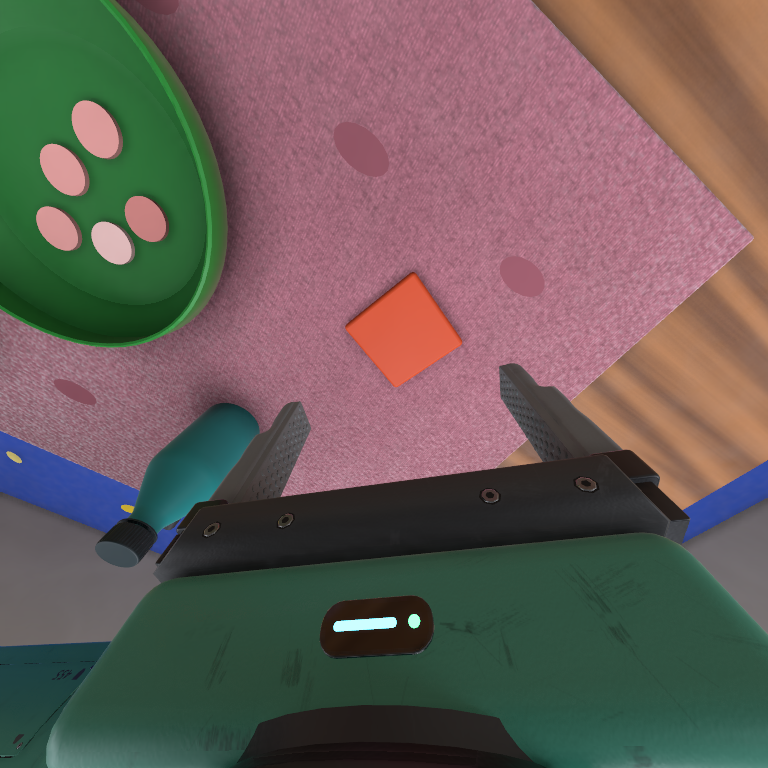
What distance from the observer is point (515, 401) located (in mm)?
133

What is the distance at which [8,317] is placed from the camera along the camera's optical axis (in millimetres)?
315

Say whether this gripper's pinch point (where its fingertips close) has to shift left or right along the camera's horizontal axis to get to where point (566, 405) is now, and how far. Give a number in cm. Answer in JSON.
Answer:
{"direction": "right", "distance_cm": 6.1}

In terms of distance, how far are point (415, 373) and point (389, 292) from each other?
0.290 feet

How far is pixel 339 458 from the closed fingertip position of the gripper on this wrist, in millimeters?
241

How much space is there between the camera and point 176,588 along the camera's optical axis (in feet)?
0.204

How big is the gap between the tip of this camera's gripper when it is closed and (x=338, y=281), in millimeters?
166

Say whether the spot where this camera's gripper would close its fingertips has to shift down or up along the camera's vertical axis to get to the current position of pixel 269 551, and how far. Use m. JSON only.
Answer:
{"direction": "down", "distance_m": 0.030}

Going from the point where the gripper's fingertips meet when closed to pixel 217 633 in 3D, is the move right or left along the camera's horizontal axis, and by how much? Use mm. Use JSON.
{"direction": "left", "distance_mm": 38}

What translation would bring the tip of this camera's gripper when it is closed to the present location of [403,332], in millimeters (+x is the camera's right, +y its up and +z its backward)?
(11, 60, -127)

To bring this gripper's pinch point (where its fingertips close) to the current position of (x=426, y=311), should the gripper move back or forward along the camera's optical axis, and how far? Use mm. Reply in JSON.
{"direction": "forward", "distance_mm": 116}

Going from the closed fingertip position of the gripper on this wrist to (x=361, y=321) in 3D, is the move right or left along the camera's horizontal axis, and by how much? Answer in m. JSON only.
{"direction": "left", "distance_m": 0.031}

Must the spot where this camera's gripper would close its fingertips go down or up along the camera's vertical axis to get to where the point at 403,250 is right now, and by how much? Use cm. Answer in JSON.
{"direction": "up", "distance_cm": 13.0}

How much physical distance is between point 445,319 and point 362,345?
0.087m

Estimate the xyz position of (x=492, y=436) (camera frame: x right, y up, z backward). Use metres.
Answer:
(0.131, -0.063, -0.350)

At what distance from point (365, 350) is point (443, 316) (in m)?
0.086

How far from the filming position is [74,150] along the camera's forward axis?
0.244 meters

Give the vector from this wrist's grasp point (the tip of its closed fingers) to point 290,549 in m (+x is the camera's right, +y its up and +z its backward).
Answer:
(-0.030, -0.029, 0.099)

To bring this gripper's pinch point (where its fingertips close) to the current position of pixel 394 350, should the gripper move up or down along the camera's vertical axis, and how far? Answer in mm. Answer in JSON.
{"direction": "up", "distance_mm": 43}

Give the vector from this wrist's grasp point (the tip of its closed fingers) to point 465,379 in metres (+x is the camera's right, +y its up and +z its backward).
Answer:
(0.081, 0.013, -0.154)
